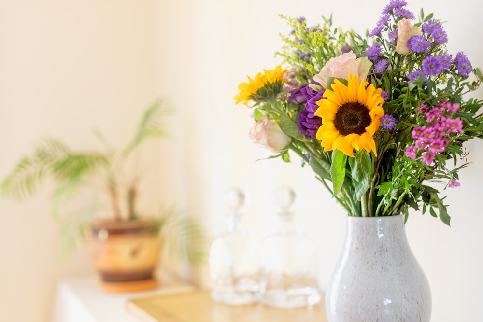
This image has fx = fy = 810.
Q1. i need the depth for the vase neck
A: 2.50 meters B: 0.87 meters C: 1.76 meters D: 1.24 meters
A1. D

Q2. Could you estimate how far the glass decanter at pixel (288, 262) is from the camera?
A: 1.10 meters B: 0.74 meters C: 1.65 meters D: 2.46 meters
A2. C

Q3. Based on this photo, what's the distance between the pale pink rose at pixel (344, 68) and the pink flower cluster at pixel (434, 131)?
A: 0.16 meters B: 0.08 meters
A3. A

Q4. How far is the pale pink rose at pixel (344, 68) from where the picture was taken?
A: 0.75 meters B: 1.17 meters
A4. B

